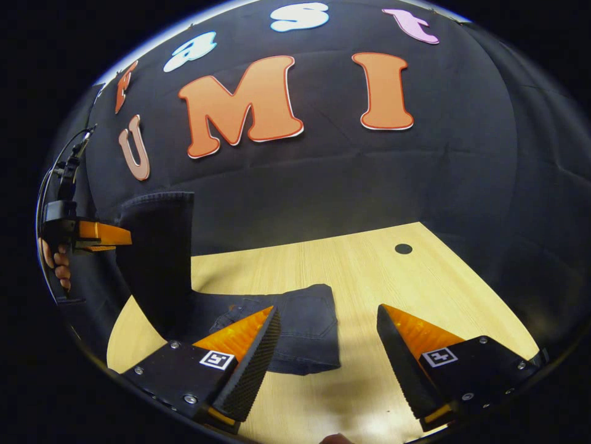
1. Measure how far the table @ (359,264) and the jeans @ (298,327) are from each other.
Just about 11.1 inches.
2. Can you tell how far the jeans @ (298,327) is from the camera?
Roughly 12.7 inches.
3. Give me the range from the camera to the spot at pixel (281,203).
The camera is 24.5 inches from the spot at pixel (281,203).
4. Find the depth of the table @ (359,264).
20.5 inches from the camera.
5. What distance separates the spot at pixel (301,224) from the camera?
Somewhere near 26.1 inches.
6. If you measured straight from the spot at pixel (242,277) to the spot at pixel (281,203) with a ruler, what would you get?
11.4 inches or so.
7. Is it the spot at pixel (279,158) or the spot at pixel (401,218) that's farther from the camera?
The spot at pixel (401,218) lies farther out.
